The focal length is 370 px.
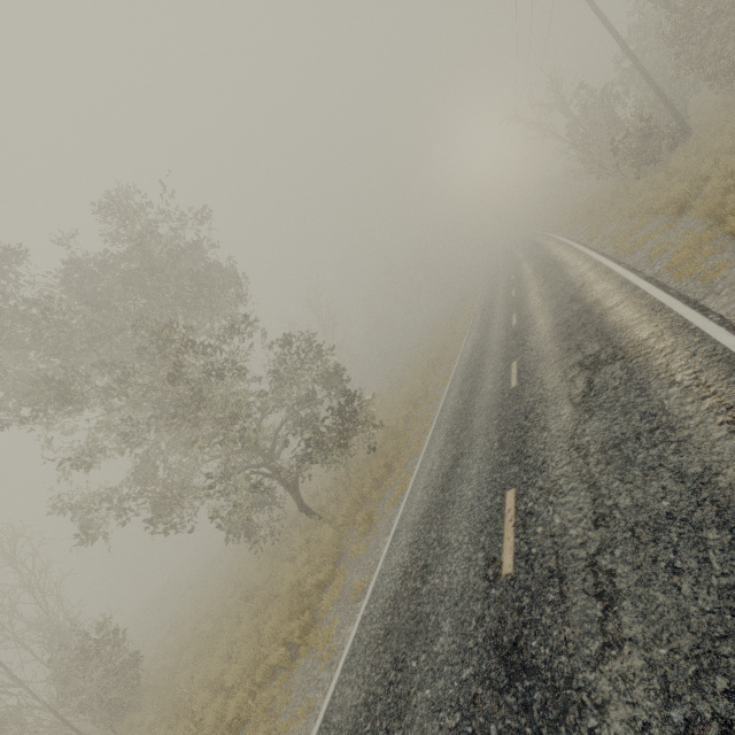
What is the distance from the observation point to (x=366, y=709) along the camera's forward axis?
4.96 metres

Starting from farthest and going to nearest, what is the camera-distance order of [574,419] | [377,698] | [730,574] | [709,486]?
1. [574,419]
2. [377,698]
3. [709,486]
4. [730,574]

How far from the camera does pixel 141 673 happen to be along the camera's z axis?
17844 mm

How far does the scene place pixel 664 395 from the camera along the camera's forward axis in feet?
17.2

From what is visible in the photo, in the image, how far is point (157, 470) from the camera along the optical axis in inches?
621

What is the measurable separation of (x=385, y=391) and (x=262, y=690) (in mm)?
24290

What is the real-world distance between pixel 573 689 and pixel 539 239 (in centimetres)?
3380

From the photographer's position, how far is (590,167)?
854 inches

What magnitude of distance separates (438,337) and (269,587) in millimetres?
24327

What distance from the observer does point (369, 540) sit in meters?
10.0

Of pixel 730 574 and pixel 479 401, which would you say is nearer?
pixel 730 574

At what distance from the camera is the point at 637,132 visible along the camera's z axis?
17.0 meters

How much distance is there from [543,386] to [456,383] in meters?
6.75

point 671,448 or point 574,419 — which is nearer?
point 671,448

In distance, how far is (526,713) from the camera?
132 inches

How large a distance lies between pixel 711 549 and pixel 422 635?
3687 millimetres

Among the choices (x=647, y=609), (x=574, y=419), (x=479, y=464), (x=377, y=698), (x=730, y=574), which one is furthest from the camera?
(x=479, y=464)

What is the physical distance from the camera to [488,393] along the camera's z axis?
35.6 feet

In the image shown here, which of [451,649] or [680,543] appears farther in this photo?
[451,649]

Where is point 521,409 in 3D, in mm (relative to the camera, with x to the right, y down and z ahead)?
(3474, 943, 8266)

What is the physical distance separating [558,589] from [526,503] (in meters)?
1.63

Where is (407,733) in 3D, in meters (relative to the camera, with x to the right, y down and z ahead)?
(0.45, 4.13, 4.15)

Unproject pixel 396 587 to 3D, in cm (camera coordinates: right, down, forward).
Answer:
(54, 403, 673)
